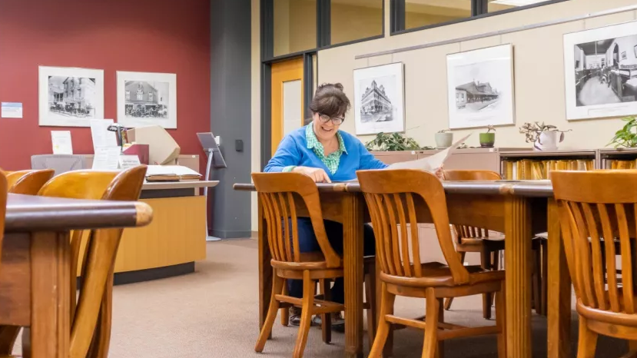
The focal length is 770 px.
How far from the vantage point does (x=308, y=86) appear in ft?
30.5

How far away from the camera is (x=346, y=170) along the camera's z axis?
4.37 m

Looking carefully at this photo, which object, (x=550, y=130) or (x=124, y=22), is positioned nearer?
(x=550, y=130)

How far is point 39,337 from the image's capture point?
112cm

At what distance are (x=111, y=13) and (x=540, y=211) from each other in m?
7.37

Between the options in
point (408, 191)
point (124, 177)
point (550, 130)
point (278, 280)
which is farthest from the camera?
point (550, 130)

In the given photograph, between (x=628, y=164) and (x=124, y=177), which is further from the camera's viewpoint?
(x=628, y=164)

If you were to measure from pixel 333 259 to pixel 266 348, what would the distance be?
623mm

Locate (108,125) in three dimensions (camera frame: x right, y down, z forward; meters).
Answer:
(-1.72, -0.44, 6.20)

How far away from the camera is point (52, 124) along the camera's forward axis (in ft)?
28.8

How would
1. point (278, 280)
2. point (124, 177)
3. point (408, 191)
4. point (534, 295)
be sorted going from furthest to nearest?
point (534, 295) > point (278, 280) > point (408, 191) > point (124, 177)

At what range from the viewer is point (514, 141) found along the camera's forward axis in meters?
6.88

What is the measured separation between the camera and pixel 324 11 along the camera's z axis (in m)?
8.99

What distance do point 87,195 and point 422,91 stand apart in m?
6.23

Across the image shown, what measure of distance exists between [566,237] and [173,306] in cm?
305

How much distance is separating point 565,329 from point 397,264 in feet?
2.24

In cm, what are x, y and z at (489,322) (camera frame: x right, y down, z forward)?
(96, 81, 448)

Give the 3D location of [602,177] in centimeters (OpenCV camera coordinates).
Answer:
(82, 0, 231)

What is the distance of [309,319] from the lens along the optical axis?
11.7ft

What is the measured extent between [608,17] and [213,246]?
184 inches

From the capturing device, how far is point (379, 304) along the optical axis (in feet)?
11.7

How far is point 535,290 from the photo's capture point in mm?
4462
